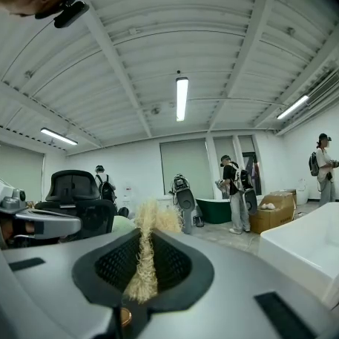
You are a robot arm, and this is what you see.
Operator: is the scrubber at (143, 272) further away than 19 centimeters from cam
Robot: No
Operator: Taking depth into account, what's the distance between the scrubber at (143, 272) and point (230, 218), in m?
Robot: Around 3.461 meters
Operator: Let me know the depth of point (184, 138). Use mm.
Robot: Around 3906 millimeters
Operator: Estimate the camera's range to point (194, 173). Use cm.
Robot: Around 382.6 centimeters
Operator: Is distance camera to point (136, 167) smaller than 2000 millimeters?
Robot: No
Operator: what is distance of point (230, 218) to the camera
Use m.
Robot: Around 2.829 meters
